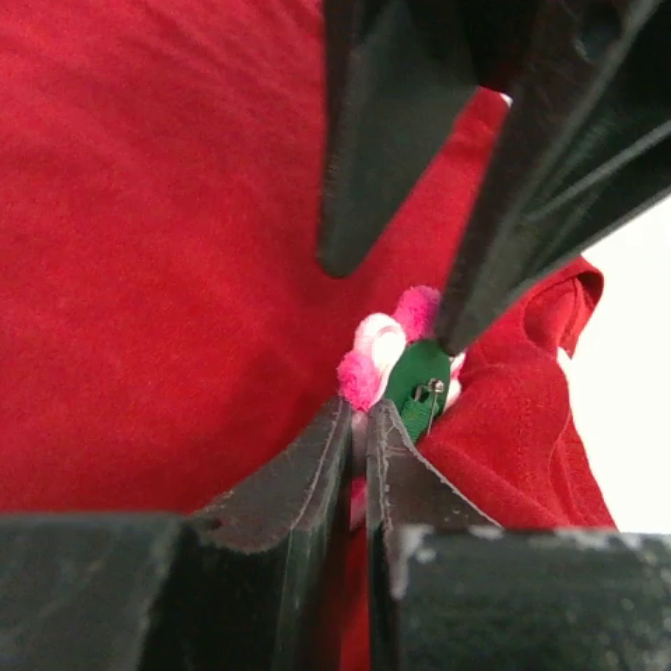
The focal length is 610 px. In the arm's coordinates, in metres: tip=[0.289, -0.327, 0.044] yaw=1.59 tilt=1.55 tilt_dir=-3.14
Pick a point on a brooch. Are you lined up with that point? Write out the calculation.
Brooch: at (404, 366)
Going straight down, the gripper lands at: (361, 411)
Error right in the picture ≈ 0.006 m
Error up in the picture ≈ 0.010 m
Picture right, in the arm's axes = (cos(yaw), sin(yaw)) = (cos(1.59), sin(1.59)) = (-0.019, 1.000)
Picture up, in the arm's axes = (-sin(yaw), cos(yaw)) = (-1.000, -0.019)
Move = error right * picture right + error up * picture up = 0.006 * (-0.019, 1.000) + 0.010 * (-1.000, -0.019) = (-0.010, 0.006) m
New position = tip + move = (0.289, -0.327) + (-0.010, 0.006) = (0.279, -0.321) m
Length of the move = sqrt((-0.010)^2 + 0.006^2) = 0.012 m
Lined up (within 0.02 m)? 0.012 < 0.02, so yes
